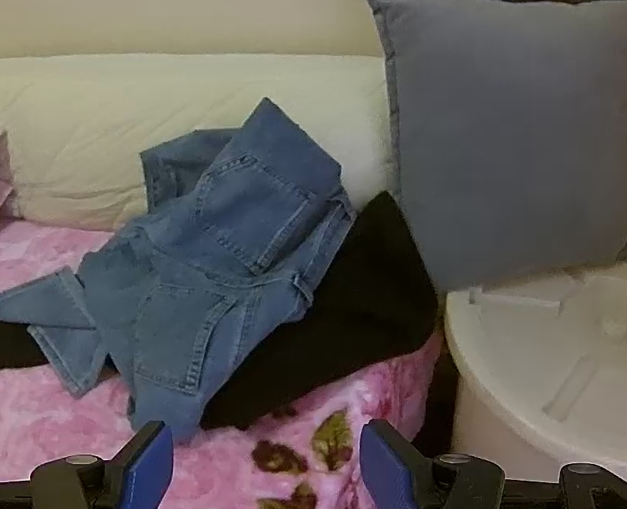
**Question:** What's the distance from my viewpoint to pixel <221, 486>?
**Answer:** 59.7 centimetres

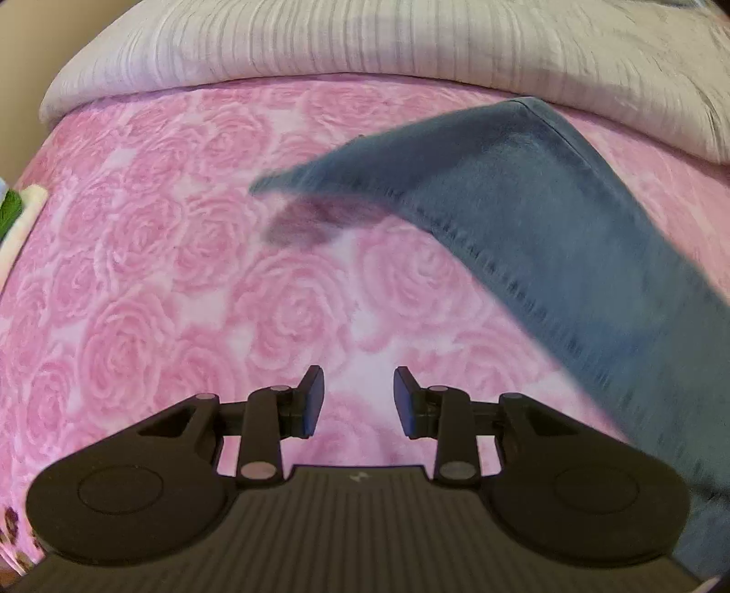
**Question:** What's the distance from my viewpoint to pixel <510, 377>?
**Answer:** 22.6 centimetres

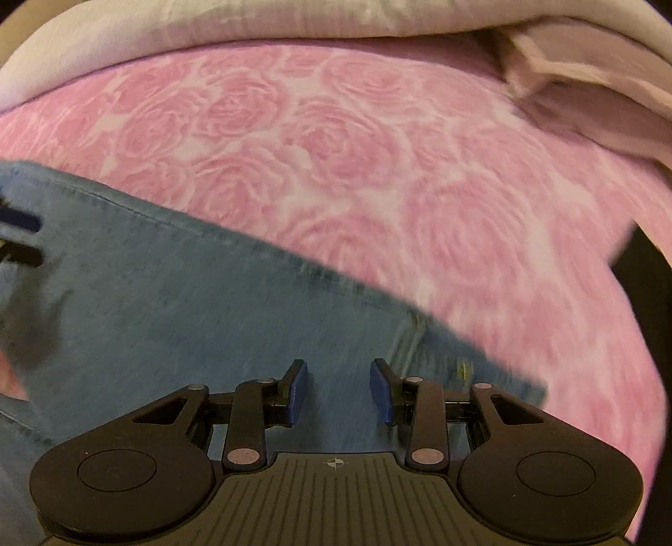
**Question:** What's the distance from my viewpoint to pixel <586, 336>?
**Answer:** 19.7 centimetres

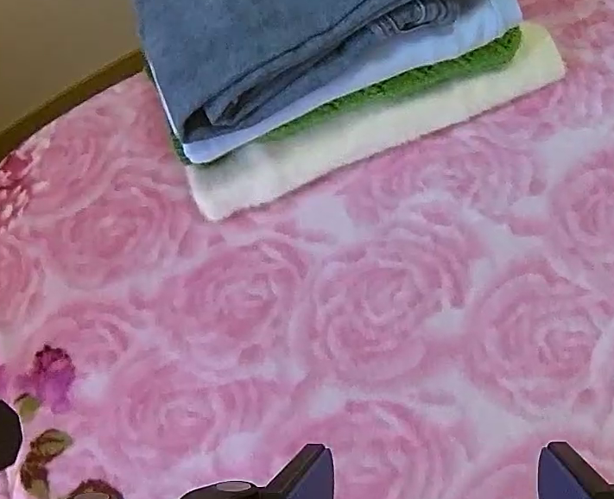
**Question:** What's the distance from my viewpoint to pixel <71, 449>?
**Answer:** 47.1 centimetres

